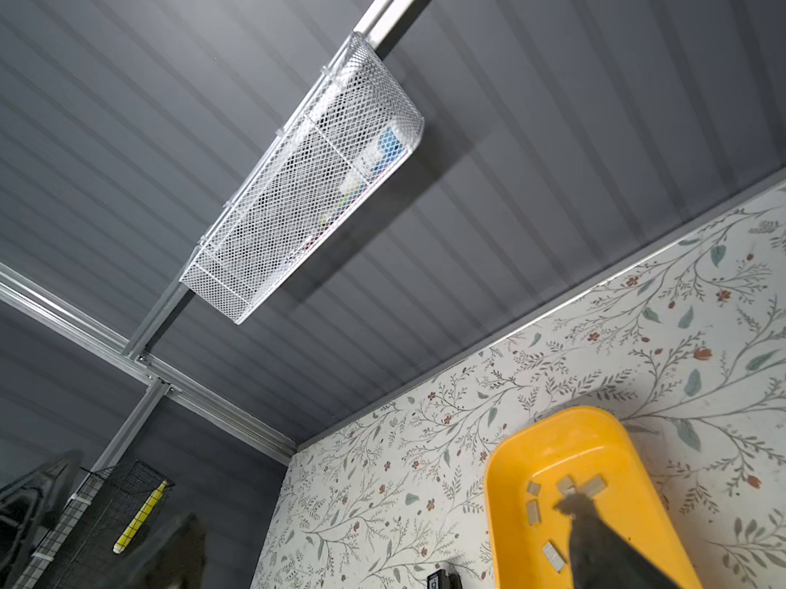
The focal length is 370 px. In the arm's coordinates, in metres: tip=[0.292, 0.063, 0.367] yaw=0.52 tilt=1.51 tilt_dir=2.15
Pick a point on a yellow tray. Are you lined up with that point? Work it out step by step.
Yellow tray: at (581, 445)
Spot straight below the gripper: below the image
Error right in the image ≈ -0.001 m
Error up in the image ≈ 0.237 m
Image right, in the arm's axes = (cos(yaw), sin(yaw)) = (cos(0.52), sin(0.52)) = (0.868, 0.497)
Image up, in the arm's axes = (-sin(yaw), cos(yaw)) = (-0.497, 0.868)
Move = error right × image right + error up × image up = -0.001 × (0.868, 0.497) + 0.237 × (-0.497, 0.868) = (-0.119, 0.205) m
Target = tip + move = (0.292, 0.063) + (-0.119, 0.205) = (0.173, 0.268) m
Length of the move = √((-0.119)² + 0.205²) = 0.237 m
Lined up (within 0.02 m)? 0.237 ≥ 0.02, so no
